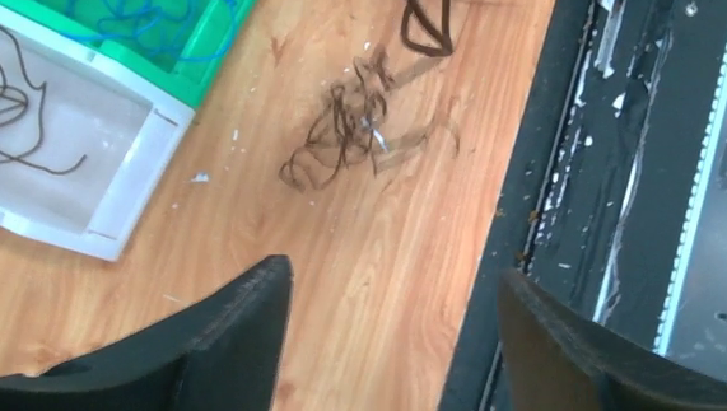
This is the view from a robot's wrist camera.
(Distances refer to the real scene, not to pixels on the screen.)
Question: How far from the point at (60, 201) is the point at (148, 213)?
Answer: 6.2cm

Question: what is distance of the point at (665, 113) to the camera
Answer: 44.6cm

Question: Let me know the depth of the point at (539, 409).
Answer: 9.2cm

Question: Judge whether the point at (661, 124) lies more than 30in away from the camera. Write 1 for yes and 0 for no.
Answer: 0

